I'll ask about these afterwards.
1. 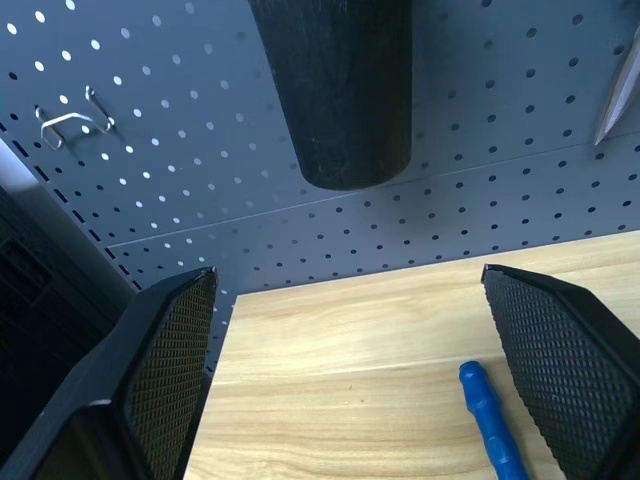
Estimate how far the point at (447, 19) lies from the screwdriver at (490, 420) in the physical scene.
9.5 inches.
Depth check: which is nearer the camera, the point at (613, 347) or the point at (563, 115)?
The point at (613, 347).
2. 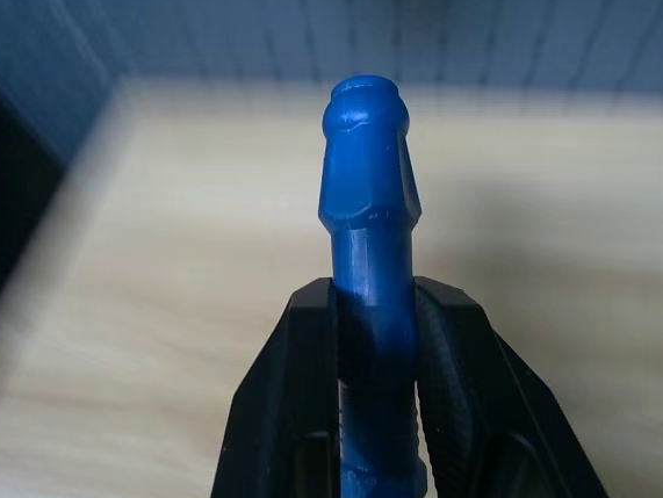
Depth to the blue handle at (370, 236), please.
3.5 inches.
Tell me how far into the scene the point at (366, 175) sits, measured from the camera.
3.7 inches.
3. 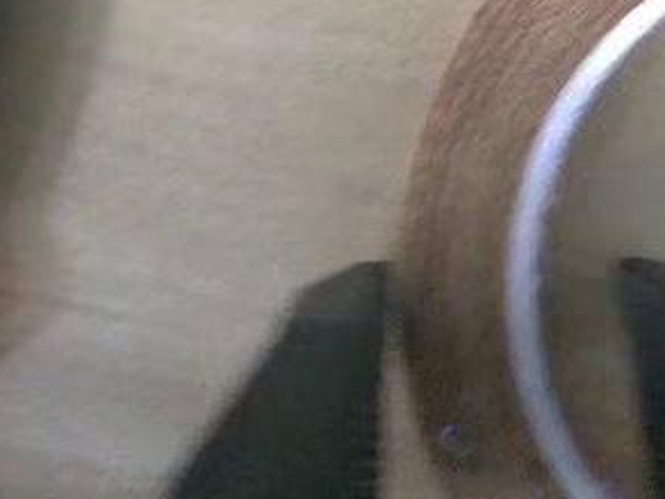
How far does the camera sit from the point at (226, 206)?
4.4 inches.
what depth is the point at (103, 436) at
4.6 inches.
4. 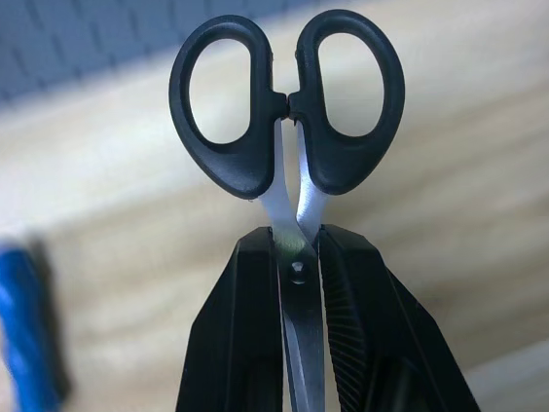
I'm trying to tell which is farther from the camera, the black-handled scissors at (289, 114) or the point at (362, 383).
The black-handled scissors at (289, 114).
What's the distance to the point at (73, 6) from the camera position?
8.1 inches.
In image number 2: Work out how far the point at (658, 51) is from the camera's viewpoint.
8.8 inches.
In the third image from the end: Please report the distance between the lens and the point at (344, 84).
4.2 inches.
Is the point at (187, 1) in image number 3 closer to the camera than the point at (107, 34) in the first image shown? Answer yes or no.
Yes.
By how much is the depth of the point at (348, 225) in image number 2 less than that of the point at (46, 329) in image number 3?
1.0 inches.
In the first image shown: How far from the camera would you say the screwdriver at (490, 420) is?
9.3 inches.
